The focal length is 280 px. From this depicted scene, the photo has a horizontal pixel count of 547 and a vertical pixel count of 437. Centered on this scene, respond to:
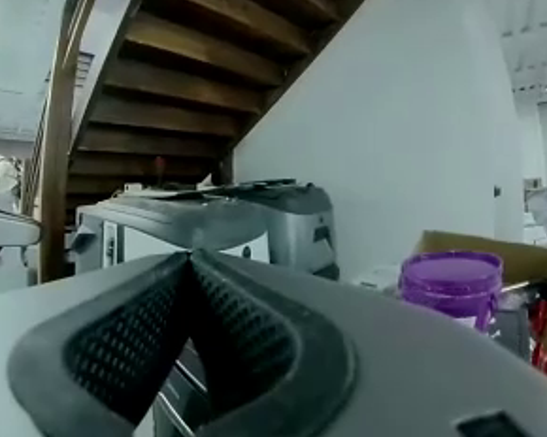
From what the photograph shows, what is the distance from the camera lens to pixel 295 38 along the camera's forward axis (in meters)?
1.427

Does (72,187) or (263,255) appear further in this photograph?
(72,187)

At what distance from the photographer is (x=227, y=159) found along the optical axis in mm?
2174

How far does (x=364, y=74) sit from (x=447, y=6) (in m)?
0.582

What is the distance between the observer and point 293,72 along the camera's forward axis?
66.10 inches

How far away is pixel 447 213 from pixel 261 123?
1259 millimetres

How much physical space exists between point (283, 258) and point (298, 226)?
0.525 feet

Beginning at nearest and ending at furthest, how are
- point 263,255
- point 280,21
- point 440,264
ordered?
point 440,264 < point 263,255 < point 280,21

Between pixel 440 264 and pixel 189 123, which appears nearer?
pixel 440 264

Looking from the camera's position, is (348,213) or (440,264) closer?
(440,264)

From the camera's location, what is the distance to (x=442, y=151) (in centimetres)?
138.1

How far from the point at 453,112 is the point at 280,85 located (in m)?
1.022

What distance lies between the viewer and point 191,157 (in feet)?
6.540

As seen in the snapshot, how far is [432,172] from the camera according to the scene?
142.4cm

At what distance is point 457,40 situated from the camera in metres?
1.206

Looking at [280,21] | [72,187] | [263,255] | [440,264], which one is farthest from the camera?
[72,187]

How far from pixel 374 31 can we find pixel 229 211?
4.345 ft

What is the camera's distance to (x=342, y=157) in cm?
166.3

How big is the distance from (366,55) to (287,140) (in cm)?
71.3

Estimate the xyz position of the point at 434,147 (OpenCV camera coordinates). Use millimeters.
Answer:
(822, -303, 1394)

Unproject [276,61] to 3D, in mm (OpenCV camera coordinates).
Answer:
(56, -965, 1619)

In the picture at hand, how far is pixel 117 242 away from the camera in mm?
799

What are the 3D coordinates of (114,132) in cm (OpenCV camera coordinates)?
(-96.0, -48.1, 149.5)
